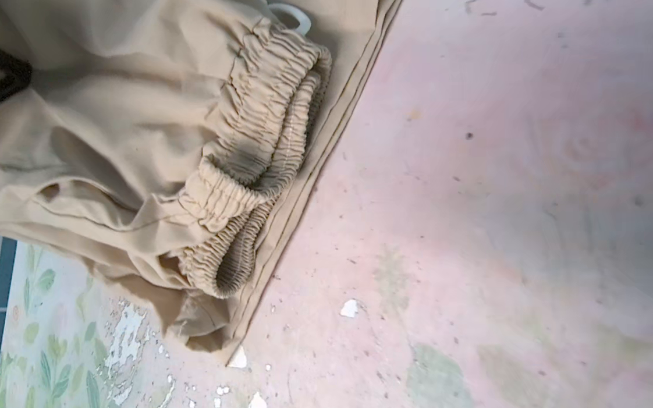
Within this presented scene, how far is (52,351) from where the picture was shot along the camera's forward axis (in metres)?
0.443

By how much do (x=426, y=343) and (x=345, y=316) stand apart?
49 millimetres

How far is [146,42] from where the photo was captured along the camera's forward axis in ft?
0.790

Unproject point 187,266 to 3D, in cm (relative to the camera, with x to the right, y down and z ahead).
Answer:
(-9.0, 4.0, 25.3)

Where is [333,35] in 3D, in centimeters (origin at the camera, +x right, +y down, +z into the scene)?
(0.5, -9.6, 25.9)

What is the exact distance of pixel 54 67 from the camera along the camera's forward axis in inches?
9.91

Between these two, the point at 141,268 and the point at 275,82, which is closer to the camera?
the point at 275,82

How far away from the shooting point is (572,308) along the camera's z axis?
0.159m

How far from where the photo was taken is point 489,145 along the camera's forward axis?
0.193 m

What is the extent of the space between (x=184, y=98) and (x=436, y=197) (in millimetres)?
159

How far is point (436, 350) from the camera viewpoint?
0.188 metres

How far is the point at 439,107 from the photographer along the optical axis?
212 mm

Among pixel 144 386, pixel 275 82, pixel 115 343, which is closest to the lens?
pixel 275 82

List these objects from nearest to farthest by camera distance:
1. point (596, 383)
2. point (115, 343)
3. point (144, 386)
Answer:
point (596, 383) → point (144, 386) → point (115, 343)

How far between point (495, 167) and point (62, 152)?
0.833 ft

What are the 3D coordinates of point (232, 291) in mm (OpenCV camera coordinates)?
(-62, 56, 257)

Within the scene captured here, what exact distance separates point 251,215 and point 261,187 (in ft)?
0.079

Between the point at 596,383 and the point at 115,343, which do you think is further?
the point at 115,343

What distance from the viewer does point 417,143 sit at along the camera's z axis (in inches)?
8.47

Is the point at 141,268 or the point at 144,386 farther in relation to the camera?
the point at 144,386

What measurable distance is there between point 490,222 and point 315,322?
0.113m

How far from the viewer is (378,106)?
0.234 meters

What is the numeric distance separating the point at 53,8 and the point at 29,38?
0.83 inches
